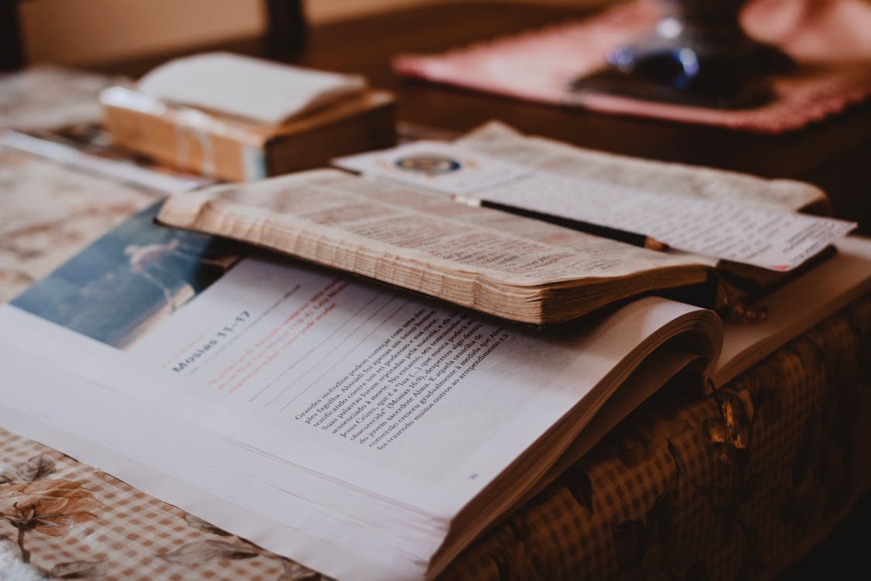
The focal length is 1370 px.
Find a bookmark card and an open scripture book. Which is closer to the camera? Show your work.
Bookmark card: pixel (608, 207), depth: about 49.7 cm
Open scripture book: pixel (529, 244), depth: about 42.7 cm
Depths: 42.7 < 49.7
Closer to the camera: open scripture book
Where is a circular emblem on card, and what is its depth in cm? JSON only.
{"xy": [429, 163], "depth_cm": 54.3}
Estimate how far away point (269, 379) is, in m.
0.403
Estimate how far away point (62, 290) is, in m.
0.455
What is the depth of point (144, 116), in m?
0.644
